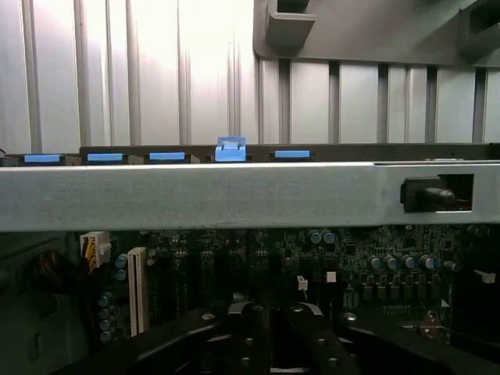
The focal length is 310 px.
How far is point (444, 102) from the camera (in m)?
0.246
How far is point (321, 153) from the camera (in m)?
0.229
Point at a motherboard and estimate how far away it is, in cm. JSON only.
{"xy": [391, 271], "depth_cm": 23.4}
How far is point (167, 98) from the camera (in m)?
0.241
